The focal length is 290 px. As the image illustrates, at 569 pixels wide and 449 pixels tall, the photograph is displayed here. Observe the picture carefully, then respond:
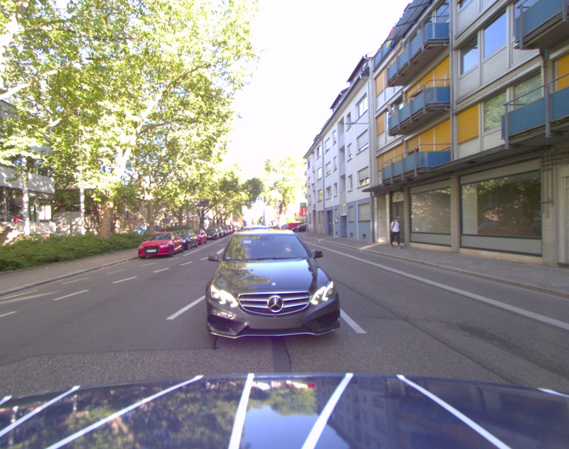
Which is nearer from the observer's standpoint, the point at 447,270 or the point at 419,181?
the point at 447,270

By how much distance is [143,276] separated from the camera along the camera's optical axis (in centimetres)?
988

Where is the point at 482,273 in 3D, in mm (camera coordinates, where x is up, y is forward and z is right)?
(-1492, 9648, 5933)

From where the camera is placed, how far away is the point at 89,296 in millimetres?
7015

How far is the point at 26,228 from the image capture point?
66.6 ft

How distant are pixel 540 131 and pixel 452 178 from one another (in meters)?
5.52

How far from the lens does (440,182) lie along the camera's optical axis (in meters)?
14.6

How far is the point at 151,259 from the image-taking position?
15240 mm

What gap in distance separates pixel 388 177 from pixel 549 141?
28.2 ft

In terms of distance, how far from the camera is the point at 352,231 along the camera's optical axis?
88.4ft

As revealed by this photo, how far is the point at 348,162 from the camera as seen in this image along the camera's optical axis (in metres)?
27.4

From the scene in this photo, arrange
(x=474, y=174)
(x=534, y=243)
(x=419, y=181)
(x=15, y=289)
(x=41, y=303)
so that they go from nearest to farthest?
1. (x=41, y=303)
2. (x=15, y=289)
3. (x=534, y=243)
4. (x=474, y=174)
5. (x=419, y=181)

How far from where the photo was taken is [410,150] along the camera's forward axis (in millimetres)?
17137

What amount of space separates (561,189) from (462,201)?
4025mm

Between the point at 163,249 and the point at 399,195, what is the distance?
46.5 feet

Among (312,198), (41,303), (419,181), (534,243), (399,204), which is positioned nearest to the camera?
(41,303)

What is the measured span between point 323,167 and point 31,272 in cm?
3219

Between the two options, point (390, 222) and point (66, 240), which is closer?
point (66, 240)

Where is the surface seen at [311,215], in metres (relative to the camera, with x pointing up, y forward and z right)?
(1.36, 46.55, 3.79)

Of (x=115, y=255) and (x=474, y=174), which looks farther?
(x=115, y=255)

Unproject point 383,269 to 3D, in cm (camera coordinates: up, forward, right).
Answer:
(-165, 1106, 350)

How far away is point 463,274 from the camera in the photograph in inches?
382

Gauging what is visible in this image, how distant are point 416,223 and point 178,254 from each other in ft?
46.2
